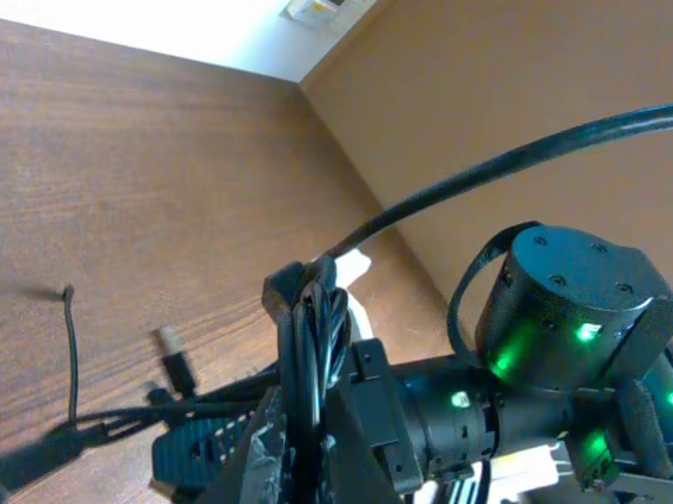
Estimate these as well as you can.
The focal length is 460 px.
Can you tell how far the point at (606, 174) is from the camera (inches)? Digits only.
31.5
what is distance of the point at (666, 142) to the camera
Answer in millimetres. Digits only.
750
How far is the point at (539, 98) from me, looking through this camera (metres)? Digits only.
0.828
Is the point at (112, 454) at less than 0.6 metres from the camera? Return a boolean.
true
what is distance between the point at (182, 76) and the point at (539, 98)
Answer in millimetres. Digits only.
615
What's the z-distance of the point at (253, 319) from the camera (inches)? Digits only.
20.2
